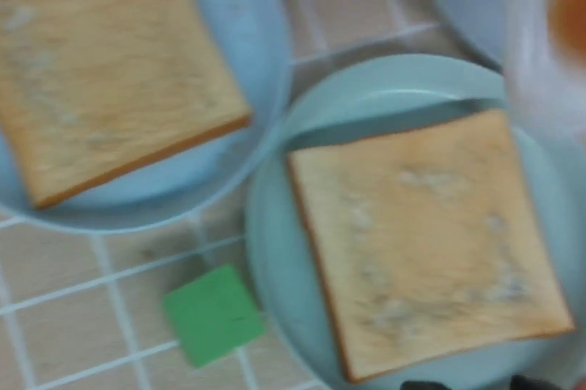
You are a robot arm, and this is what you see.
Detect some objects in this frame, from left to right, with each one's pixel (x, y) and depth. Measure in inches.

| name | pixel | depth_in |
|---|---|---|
| green cube | [214, 314] | 11.1 |
| bread slice | [428, 244] | 12.5 |

